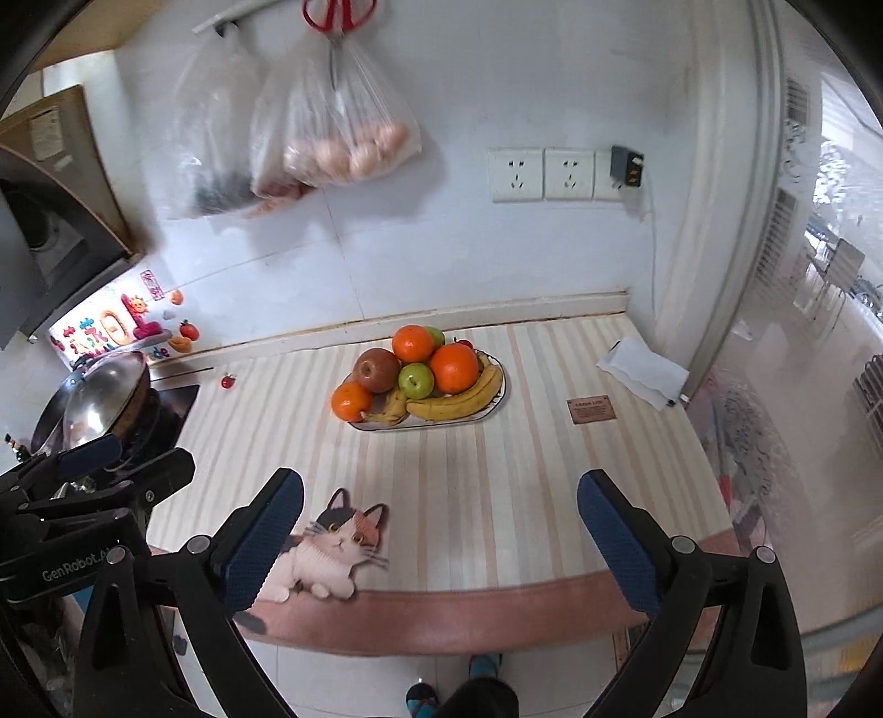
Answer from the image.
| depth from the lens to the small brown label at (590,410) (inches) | 19.6 |
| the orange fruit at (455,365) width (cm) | 7.0 |
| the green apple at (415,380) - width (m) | 0.051 |
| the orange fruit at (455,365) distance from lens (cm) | 50.5 |
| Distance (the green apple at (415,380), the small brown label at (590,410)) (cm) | 27.6 |
